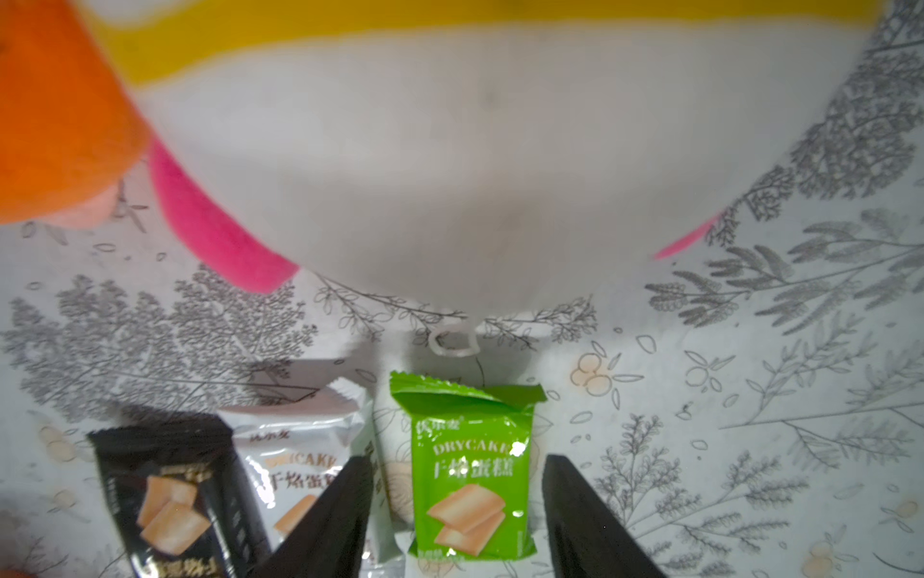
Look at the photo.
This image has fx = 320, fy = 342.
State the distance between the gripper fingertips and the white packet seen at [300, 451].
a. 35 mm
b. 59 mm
b
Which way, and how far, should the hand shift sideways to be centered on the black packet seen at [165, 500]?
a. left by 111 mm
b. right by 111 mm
a
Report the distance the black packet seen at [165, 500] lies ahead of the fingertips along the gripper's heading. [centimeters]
1.2 cm
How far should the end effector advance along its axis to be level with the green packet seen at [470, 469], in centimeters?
1.4 cm
